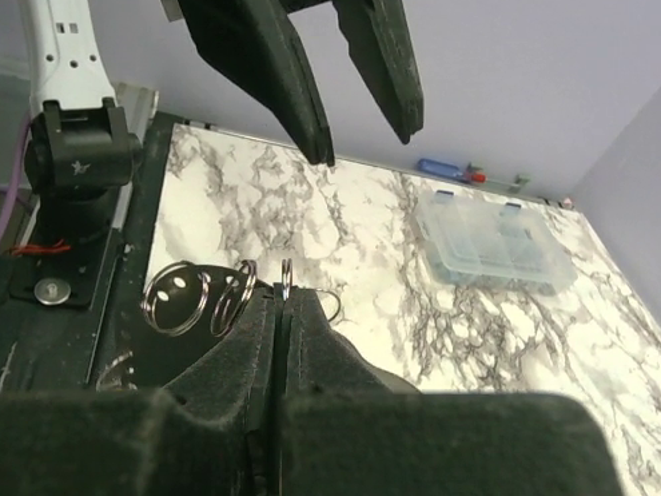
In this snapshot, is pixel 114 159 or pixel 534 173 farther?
pixel 534 173

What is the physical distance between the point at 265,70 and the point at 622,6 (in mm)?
783

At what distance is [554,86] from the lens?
2.650 feet

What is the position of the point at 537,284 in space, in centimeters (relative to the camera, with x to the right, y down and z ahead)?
(27.3, 4.7, 70.0)

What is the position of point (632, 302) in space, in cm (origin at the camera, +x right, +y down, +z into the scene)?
(44.5, 8.0, 78.4)

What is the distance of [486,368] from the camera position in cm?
59.2

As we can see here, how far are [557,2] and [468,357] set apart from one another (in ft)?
1.640

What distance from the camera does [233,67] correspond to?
16.6cm

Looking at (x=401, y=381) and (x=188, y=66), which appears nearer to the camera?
(x=401, y=381)

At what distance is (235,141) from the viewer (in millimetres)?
727

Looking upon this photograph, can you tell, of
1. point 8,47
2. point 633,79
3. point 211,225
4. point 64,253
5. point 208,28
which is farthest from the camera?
point 633,79

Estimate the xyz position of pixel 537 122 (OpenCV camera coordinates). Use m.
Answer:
(0.336, -0.204, 0.854)

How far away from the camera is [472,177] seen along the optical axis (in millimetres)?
889

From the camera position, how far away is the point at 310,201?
0.690m

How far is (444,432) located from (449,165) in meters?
0.892

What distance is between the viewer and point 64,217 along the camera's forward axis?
491mm

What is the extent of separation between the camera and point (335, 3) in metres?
0.171

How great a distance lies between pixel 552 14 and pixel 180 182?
557mm

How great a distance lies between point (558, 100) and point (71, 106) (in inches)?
28.16

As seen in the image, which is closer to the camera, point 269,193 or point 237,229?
point 237,229

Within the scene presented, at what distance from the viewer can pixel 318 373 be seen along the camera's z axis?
85mm

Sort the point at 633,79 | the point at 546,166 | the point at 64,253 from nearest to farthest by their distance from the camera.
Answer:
the point at 64,253 < the point at 633,79 < the point at 546,166
